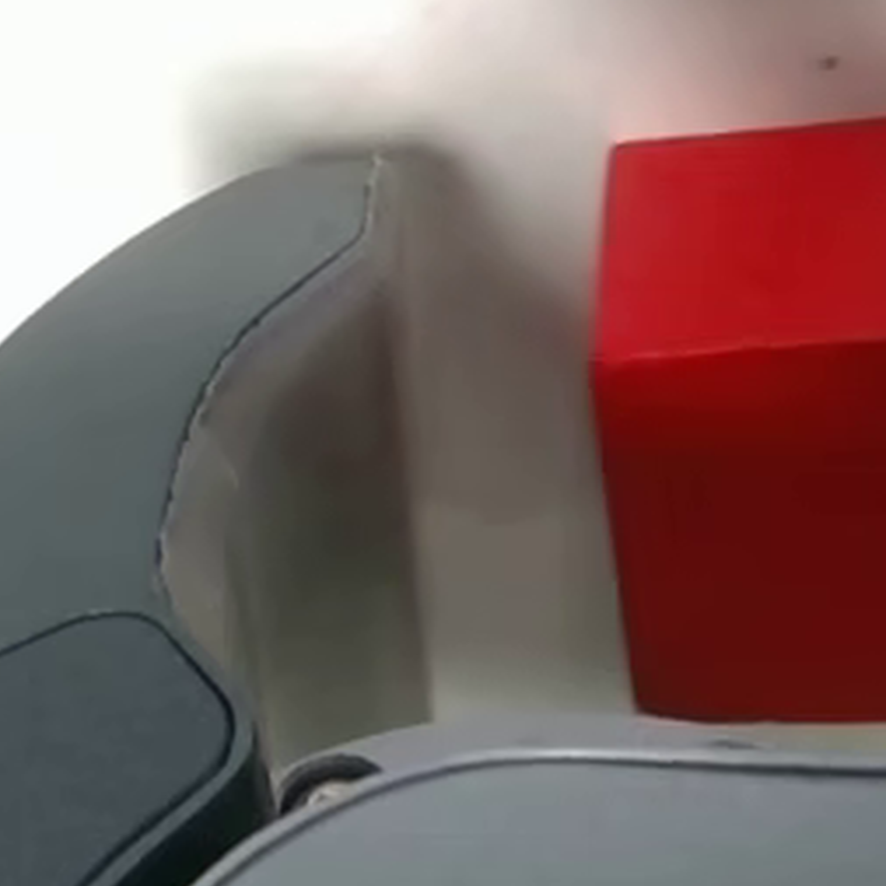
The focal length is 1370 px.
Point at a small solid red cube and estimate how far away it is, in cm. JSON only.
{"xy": [866, 425], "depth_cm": 10.5}
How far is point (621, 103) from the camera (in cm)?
13.6
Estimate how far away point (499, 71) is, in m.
0.136
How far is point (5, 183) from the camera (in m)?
0.152
